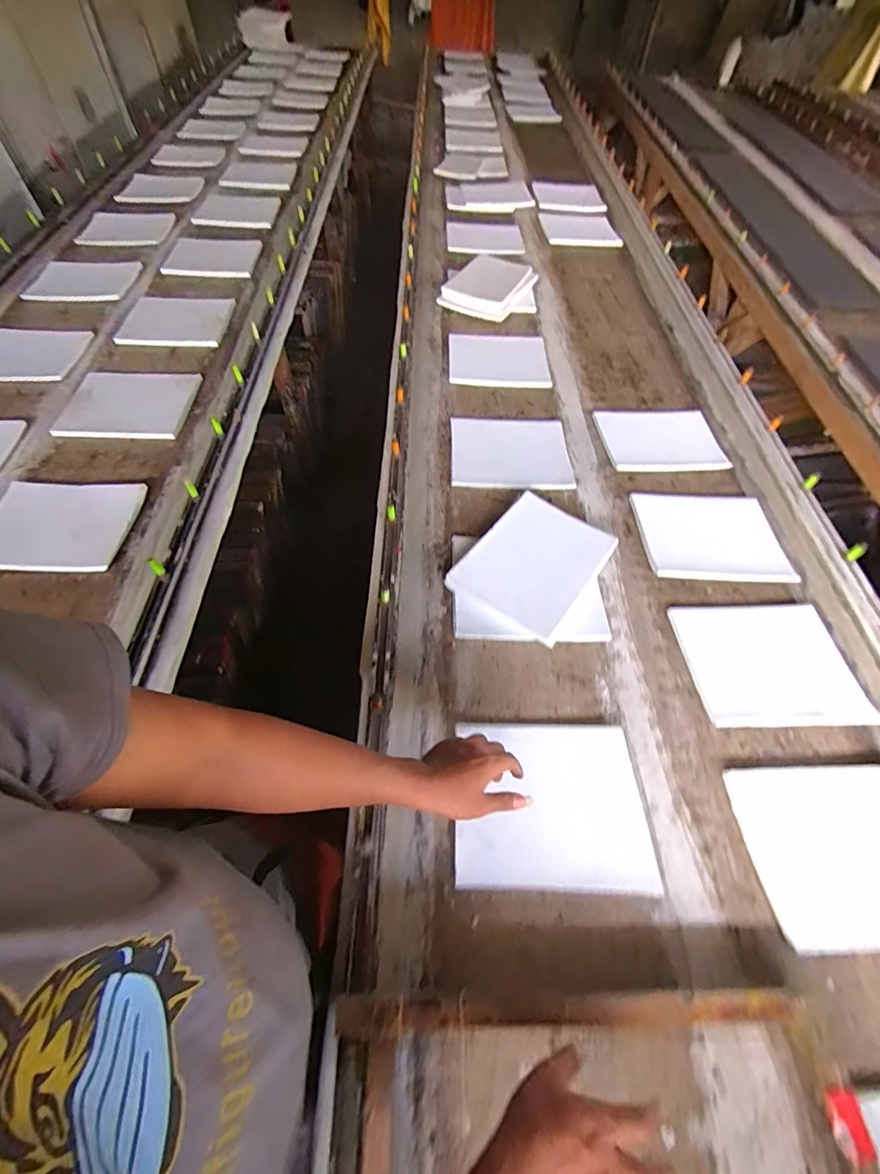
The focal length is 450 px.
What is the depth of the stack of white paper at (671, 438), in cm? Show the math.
Edge pixels: (592, 415), (732, 465)
True size ~ 35.9 cm
Size in pixels = sqrt((732 - 592)**2 + (465 - 415)**2) = 149 px
Depth = focal length * true size / size in pixels = 450 * 35.9 / 149 = 108.4 cm
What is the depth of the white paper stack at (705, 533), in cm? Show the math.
Edge pixels: (630, 496), (800, 580)
True size ~ 39.2 cm
Size in pixels = sqrt((800 - 630)**2 + (580 - 496)**2) = 190 px
Depth = focal length * true size / size in pixels = 450 * 39.2 / 190 = 92.8 cm
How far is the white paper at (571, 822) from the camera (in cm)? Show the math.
Edge pixels: (454, 836), (651, 836)
True size ~ 27.5 cm
Size in pixels = 651 - 454 = 197 px
Depth = focal length * true size / size in pixels = 450 * 27.5 / 197 = 62.8 cm
